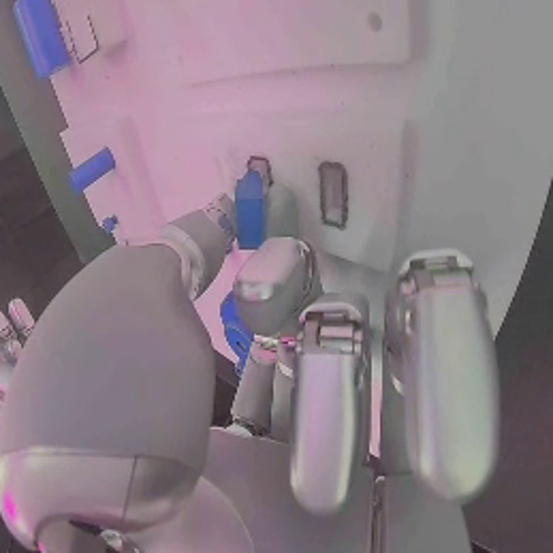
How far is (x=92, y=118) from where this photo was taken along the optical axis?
0.687 ft

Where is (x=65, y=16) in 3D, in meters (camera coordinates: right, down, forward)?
(-0.144, -0.153, 0.136)

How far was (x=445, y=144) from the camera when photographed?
0.090 meters

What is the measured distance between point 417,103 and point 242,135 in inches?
3.03

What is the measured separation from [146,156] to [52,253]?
39.08 inches

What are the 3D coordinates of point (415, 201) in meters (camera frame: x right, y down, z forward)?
(0.055, -0.023, 0.107)

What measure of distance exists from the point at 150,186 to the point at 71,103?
0.136 m

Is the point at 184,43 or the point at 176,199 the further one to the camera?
the point at 176,199

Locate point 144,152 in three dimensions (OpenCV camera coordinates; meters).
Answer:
(-0.096, -0.074, 0.191)

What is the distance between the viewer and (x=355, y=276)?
142 mm

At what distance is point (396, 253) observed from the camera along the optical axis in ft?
0.404

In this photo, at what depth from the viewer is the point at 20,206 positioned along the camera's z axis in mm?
723

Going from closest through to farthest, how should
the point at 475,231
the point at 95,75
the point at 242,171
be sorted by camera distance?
1. the point at 475,231
2. the point at 242,171
3. the point at 95,75

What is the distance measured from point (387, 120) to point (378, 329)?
0.086m

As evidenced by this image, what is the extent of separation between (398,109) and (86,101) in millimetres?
251

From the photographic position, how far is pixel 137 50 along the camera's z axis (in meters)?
0.140

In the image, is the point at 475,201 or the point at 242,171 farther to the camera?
the point at 242,171

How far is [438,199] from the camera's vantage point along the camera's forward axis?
101 mm

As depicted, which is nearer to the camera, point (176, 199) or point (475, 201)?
point (475, 201)

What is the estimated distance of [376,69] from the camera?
8.9cm

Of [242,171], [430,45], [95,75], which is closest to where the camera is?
[430,45]

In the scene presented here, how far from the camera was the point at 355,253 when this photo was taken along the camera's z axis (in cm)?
12.5

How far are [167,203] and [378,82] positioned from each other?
166 millimetres
